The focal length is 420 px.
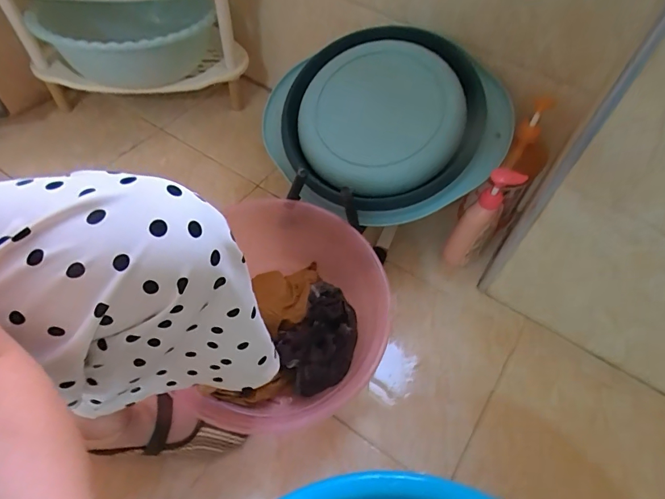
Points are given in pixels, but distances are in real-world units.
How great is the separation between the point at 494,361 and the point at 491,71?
0.480 metres

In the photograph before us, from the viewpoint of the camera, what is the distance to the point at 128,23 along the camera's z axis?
3.334 feet

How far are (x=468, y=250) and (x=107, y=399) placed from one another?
61.0cm

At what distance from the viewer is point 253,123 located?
1.022m

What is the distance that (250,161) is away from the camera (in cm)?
96.4

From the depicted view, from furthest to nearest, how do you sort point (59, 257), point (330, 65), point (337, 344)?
point (330, 65), point (337, 344), point (59, 257)

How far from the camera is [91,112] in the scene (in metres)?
0.984

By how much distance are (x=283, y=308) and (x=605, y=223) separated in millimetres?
463

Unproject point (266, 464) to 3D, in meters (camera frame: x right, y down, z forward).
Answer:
(-0.095, 0.309, 0.603)

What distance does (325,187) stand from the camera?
2.222 ft

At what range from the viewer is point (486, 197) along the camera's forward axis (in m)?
0.677

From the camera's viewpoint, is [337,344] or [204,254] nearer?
[204,254]

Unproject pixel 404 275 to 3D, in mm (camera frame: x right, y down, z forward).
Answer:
(135, 50, 789)

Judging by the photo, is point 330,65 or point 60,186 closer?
point 60,186

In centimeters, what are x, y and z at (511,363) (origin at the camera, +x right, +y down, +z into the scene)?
(29.9, 19.0, 69.9)

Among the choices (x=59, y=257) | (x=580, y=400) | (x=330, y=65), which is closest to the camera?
(x=59, y=257)

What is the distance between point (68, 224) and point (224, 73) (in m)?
0.751

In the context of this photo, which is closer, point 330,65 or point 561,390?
point 561,390

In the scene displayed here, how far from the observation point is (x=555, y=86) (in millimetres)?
684

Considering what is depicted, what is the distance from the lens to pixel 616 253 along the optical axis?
570 mm

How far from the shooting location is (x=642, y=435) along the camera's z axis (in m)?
0.639

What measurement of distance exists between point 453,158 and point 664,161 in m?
0.271

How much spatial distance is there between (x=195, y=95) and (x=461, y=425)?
0.891 metres
